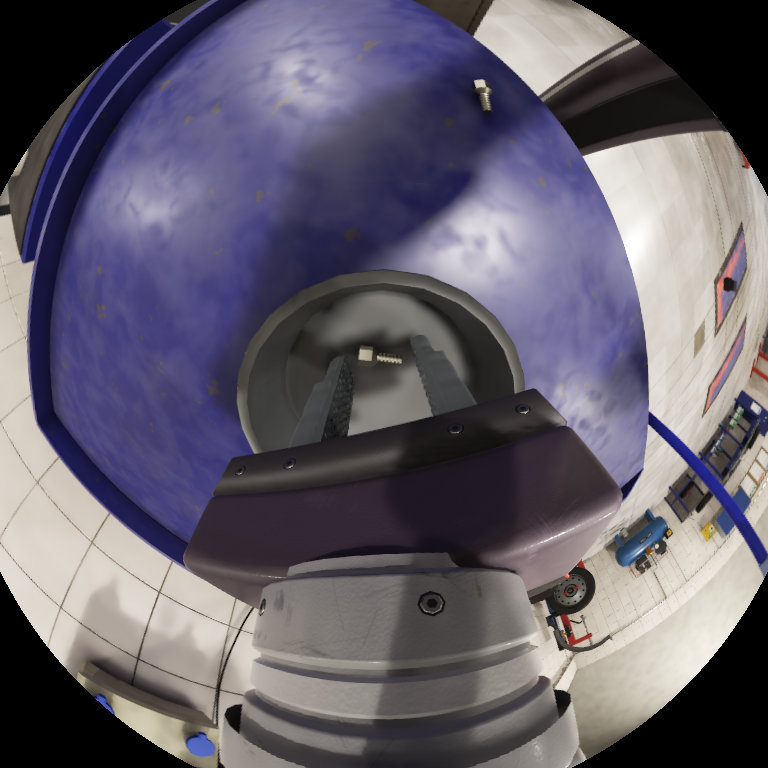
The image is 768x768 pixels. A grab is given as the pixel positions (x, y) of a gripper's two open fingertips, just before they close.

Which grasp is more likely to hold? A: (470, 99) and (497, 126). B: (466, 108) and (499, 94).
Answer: B

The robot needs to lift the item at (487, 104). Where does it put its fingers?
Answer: [[451, 83], [507, 113]]

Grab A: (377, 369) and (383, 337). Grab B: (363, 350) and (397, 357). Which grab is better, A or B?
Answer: A

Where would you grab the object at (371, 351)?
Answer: [[377, 374], [382, 331]]

